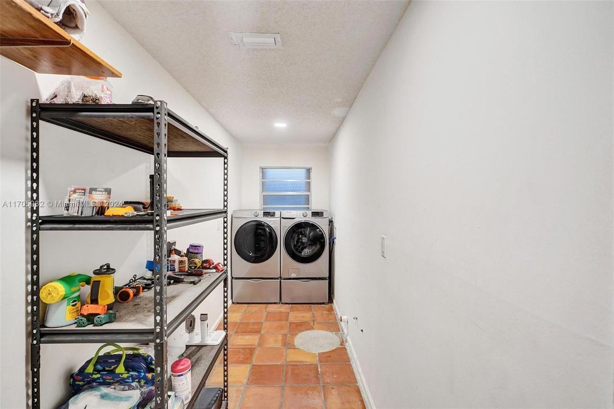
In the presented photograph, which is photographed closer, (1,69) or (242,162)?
(1,69)

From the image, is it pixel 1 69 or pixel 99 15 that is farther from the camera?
pixel 99 15

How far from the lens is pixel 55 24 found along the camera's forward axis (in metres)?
0.83

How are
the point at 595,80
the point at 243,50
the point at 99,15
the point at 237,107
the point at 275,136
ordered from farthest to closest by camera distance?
the point at 275,136
the point at 237,107
the point at 243,50
the point at 99,15
the point at 595,80

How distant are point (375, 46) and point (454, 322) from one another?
155 centimetres

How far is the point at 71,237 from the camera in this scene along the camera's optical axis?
3.88 ft

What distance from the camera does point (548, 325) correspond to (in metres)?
0.61

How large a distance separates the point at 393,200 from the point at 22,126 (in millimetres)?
1582

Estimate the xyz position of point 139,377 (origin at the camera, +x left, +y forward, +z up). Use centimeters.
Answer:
(68, 116, -70)

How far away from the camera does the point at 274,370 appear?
246cm

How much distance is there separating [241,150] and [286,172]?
84cm

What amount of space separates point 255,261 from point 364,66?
2939mm

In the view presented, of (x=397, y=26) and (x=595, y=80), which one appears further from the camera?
(x=397, y=26)

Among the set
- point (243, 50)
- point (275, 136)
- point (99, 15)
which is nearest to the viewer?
point (99, 15)

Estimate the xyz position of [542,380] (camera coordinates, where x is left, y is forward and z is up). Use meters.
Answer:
(-0.52, 0.63, -0.39)

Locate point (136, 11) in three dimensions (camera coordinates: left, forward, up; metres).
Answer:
(0.83, 1.38, 0.93)

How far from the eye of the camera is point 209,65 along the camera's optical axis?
1958 mm

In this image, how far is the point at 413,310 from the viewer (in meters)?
1.30

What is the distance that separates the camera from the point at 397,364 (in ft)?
4.92

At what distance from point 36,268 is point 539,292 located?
1507mm

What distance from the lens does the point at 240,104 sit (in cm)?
277

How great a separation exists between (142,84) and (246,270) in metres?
2.85

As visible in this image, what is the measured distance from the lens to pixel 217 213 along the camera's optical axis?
169 centimetres
